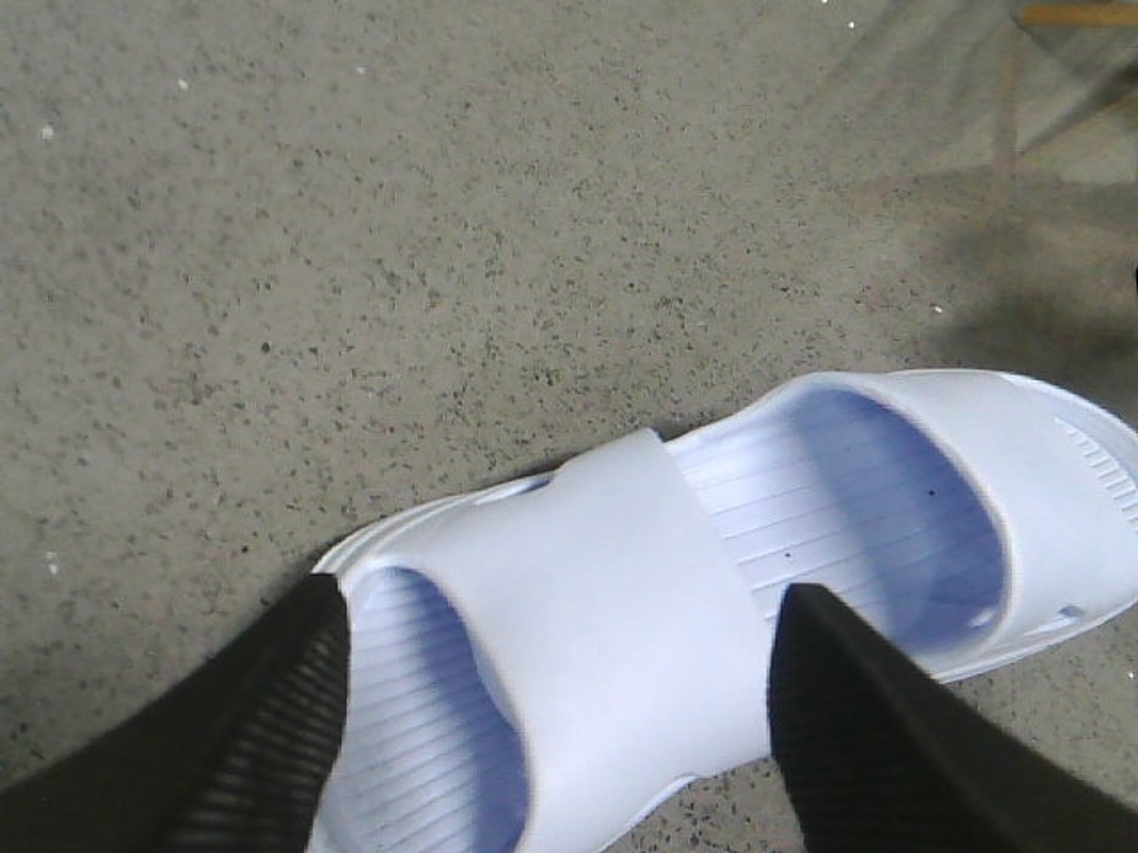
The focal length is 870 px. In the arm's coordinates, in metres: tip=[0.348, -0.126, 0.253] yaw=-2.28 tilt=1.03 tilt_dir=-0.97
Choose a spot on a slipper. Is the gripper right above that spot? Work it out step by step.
Slipper: pixel (562, 629)
Going straight down, the gripper lands at: (359, 790)
Error right in the picture ≈ 0.037 m
Error up in the picture ≈ 0.033 m
Picture right, in the arm's axes = (cos(yaw), sin(yaw)) = (cos(-2.28), sin(-2.28)) = (-0.651, -0.759)
Picture up, in the arm's axes = (-sin(yaw), cos(yaw)) = (0.759, -0.651)
Move = error right × picture right + error up × picture up = 0.037 × (-0.651, -0.759) + 0.033 × (0.759, -0.651) = (0.001, -0.050) m
Goal = tip + move = (0.348, -0.126) + (0.001, -0.050) = (0.349, -0.176) m
Length of the move = √(0.001² + (-0.050)²) = 0.050 m
Lined up (within 0.02 m)? 0.050 ≥ 0.02, so no
